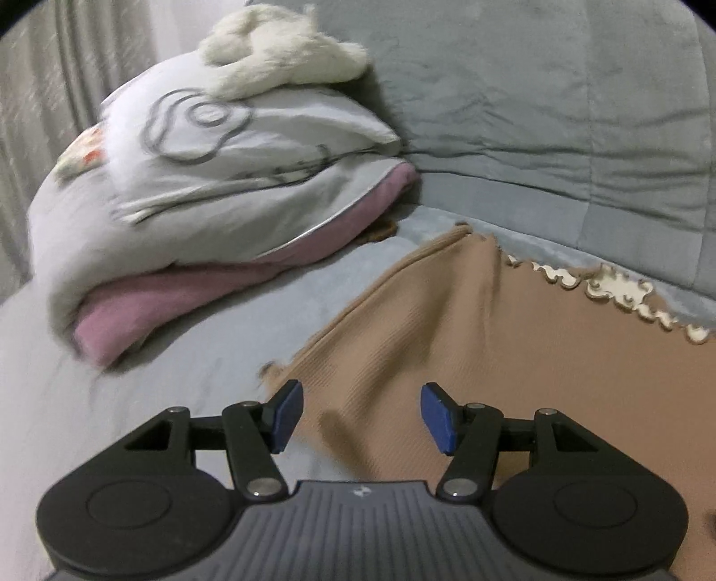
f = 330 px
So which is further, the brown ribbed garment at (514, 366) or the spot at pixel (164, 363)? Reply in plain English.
Comparing how far the brown ribbed garment at (514, 366) and the spot at pixel (164, 363) are from the camera, the farther is the spot at pixel (164, 363).
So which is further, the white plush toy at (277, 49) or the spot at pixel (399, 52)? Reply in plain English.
Comparing how far the white plush toy at (277, 49) and the spot at pixel (399, 52) are from the camera, the farther is the spot at pixel (399, 52).
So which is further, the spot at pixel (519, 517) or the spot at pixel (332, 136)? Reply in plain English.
Comparing how far the spot at pixel (519, 517) and the spot at pixel (332, 136) are from the camera, the farther is the spot at pixel (332, 136).
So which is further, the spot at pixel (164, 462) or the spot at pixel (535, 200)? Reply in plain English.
Comparing how far the spot at pixel (164, 462) and the spot at pixel (535, 200) are from the camera, the farther is the spot at pixel (535, 200).
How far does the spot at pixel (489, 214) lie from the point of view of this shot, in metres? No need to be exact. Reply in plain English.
The spot at pixel (489, 214) sits 0.38 m from the camera.
